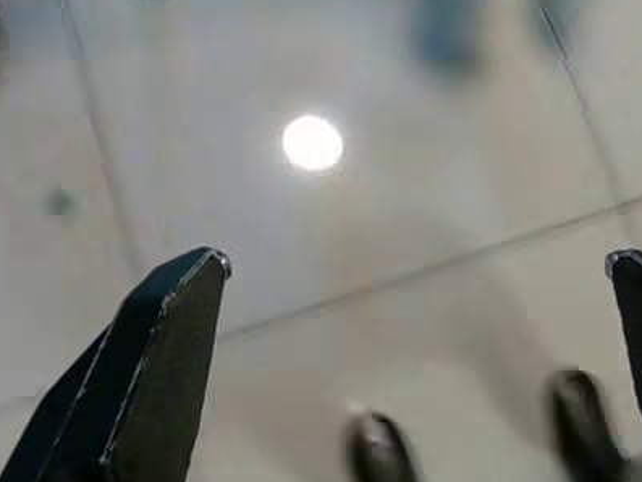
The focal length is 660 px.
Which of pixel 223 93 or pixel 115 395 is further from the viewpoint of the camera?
pixel 223 93

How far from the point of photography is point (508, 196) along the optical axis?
0.78 meters

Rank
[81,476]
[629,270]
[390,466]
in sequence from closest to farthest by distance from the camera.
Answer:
[81,476] < [629,270] < [390,466]

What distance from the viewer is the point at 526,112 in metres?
0.80

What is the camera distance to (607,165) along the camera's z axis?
2.577 feet

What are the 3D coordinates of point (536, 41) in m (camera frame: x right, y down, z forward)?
(0.275, -0.256, 0.807)

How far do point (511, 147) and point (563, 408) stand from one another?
12.12 inches

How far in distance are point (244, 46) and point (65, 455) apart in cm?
77.2

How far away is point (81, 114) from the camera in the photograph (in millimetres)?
767

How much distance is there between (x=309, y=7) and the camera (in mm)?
805

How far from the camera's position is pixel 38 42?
777 mm

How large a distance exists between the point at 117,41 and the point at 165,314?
772 mm

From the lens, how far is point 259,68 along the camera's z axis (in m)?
0.79

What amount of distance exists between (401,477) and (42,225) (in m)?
0.47

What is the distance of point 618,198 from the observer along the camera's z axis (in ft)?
2.56

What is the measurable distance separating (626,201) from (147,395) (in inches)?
31.63

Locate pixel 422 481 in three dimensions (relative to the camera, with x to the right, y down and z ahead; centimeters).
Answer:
(10.8, 25.1, 70.6)

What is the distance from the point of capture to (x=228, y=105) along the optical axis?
2.573 ft

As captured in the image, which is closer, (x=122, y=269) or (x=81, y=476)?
(x=81, y=476)

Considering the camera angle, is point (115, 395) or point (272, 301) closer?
point (115, 395)

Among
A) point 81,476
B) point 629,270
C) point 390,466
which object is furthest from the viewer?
point 390,466

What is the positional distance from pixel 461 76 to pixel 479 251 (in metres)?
0.22

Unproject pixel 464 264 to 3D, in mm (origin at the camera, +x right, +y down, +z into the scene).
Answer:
(167, 27, 759)
